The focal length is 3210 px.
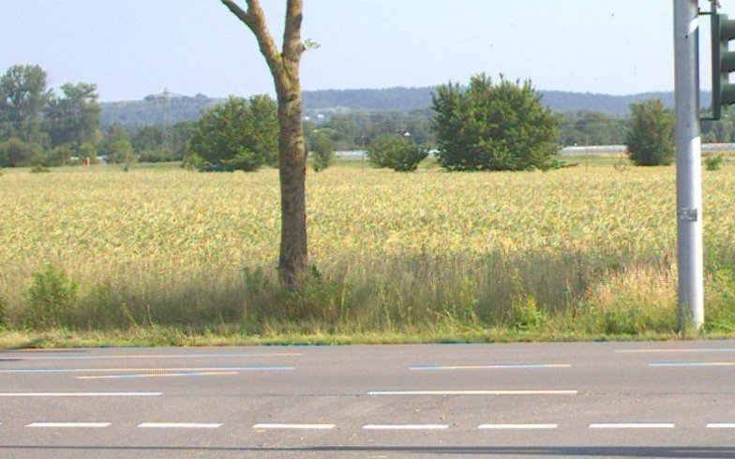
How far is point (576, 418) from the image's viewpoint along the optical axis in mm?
20278

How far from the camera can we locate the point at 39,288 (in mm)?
44495

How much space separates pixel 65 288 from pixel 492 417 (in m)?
24.0

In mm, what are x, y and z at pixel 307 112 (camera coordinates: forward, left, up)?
(43895, 822, 1583)

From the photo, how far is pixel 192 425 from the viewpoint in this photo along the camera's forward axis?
19792 mm

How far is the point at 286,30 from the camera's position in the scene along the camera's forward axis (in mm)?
43504

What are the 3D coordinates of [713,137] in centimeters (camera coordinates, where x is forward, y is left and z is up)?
(3495, -378, 100)

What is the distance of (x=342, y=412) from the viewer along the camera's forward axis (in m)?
20.8

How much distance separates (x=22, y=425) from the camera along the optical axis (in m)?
20.0

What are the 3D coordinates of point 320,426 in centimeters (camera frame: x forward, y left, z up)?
(1969, 29, -120)

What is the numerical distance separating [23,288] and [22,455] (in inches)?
1039

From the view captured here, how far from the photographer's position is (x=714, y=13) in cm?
3495

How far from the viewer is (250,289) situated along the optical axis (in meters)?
44.0

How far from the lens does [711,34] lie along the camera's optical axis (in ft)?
115
